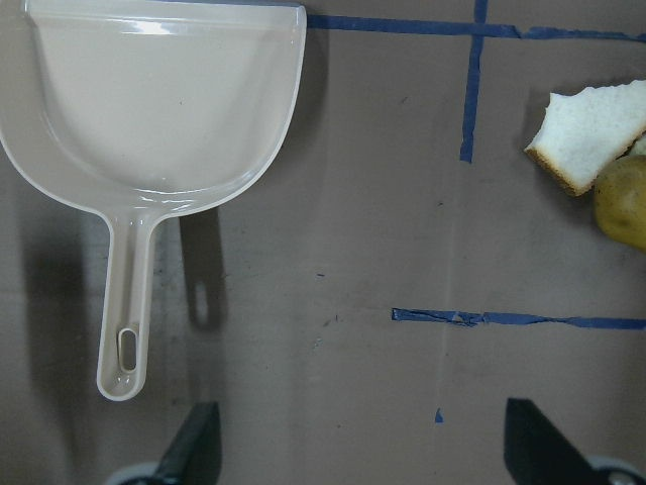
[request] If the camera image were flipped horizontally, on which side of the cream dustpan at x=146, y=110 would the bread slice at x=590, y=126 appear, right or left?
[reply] left
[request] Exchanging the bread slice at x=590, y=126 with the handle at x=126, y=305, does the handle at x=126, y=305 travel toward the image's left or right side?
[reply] right
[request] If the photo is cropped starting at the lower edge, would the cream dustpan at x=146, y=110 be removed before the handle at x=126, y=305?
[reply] no
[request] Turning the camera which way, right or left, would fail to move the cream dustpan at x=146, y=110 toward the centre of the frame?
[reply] right
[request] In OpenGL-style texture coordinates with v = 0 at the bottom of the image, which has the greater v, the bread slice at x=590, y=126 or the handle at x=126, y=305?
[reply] the bread slice
